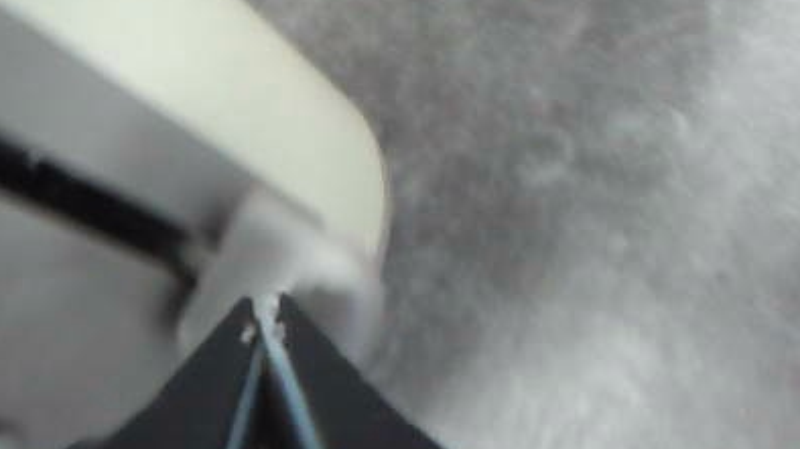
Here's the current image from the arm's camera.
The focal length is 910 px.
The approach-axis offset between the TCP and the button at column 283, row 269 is 0.039 meters.
